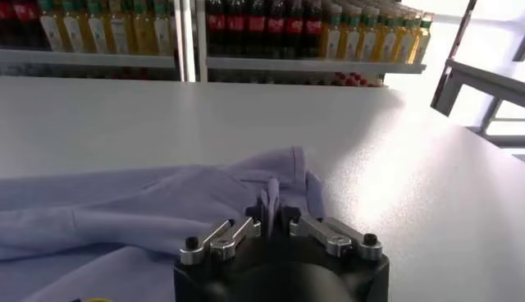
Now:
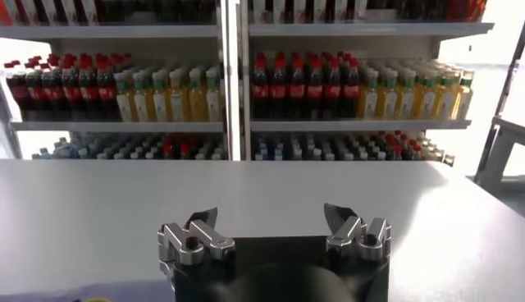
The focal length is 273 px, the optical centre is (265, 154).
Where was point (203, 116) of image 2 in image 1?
[151, 48]
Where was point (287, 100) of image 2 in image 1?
[246, 33]
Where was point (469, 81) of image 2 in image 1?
[428, 23]
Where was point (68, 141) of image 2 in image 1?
out of view
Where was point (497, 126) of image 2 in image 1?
[449, 69]
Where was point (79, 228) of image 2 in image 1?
out of view
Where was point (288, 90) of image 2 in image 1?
[247, 22]
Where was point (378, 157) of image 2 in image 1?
hidden
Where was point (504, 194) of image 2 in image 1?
hidden
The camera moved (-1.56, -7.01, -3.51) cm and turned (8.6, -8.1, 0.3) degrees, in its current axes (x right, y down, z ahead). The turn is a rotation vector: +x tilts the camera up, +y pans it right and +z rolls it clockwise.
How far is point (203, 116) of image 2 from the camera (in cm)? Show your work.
Same point in image 1: (151, 48)
Lens distortion: small
Corrected for the turn = (151, 48) rotated by (-8.6, 8.1, -0.3) degrees = (198, 97)
Disparity in y = 97 - 116 = -19 px
Pixels from centre = 97 - 154 = -57 px
Depth = (focal length * move down - pixels from centre * move ahead) / disparity = (273 * (-7.01) - (-57) * (-3.51)) / (-19) = (-1913.73 - 200.07) / (-19) = -2113.8 / (-19) = 111.3 cm
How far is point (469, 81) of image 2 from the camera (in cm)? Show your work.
Same point in image 1: (428, 23)
Lens distortion: small
Corrected for the turn = (428, 23) rotated by (-8.6, 8.1, -0.3) degrees = (472, 59)
Disparity in y = 59 - 81 = -22 px
Pixels from centre = 59 - 154 = -95 px
Depth = (focal length * move down - pixels from centre * move ahead) / disparity = (273 * (-7.01) - (-95) * (-3.51)) / (-22) = (-1913.73 - 333.45) / (-22) = -2247.18 / (-22) = 102.1 cm
